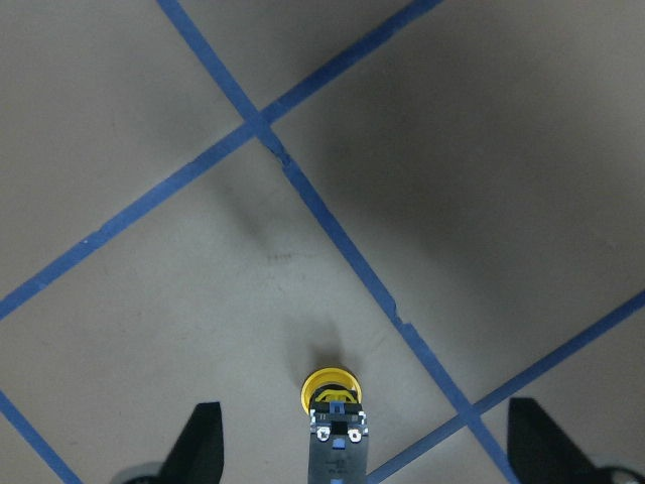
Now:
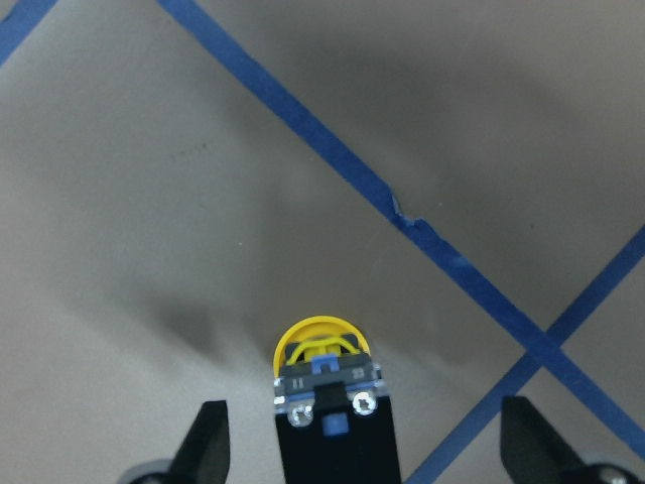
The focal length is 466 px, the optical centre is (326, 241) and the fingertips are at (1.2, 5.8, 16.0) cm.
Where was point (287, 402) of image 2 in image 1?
[316, 426]
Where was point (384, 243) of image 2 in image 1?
[384, 334]
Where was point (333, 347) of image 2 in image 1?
[342, 397]
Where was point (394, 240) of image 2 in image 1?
[390, 332]
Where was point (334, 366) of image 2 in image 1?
[341, 409]
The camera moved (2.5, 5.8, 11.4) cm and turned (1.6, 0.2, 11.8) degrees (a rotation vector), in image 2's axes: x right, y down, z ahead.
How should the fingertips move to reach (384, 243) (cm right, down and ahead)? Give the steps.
In image 1: (384, 334)
Lens distortion: small
Corrected for the turn = (384, 334) rotated by (-1.6, -0.2, -11.8) degrees = (402, 334)
Disparity in y = 334 - 243 = 91 px
Pixels from centre = 334 - 241 = 93 px
Depth = (focal length * move down - pixels from centre * move ahead) / disparity = (466 * 5.8 - 93 * 11.4) / 91 = (2702.8 - 1060.2) / 91 = 1642.6 / 91 = 18.1 cm
Right of the camera = (x - centre x) * depth / focal length = (384 - 326) * 18.1 / 466 = 2.3 cm
Down from the camera = (y - centre y) * depth / focal length = (243 - 241) * 18.1 / 466 = 0.1 cm
From the fingertips = (right, down, depth) - fingertips = (2.3, 0.1, 18.1) - (1.2, 5.8, 16.0) = (1.1, -5.7, 2.1) cm
Between the fingers? no
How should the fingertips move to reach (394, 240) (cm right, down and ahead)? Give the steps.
In image 1: (390, 332)
Lens distortion: small
Corrected for the turn = (390, 332) rotated by (-1.6, -0.2, -11.8) degrees = (407, 330)
Disparity in y = 330 - 240 = 90 px
Pixels from centre = 330 - 241 = 89 px
Depth = (focal length * move down - pixels from centre * move ahead) / disparity = (466 * 5.8 - 89 * 11.4) / 90 = (2702.8 - 1014.6) / 90 = 1688.2 / 90 = 18.8 cm
Right of the camera = (x - centre x) * depth / focal length = (394 - 326) * 18.8 / 466 = 2.7 cm
Down from the camera = (y - centre y) * depth / focal length = (240 - 241) * 18.8 / 466 = 0.0 cm
From the fingertips = (right, down, depth) - fingertips = (2.7, 0.0, 18.8) - (1.2, 5.8, 16.0) = (1.5, -5.8, 2.8) cm
Between the fingers? no
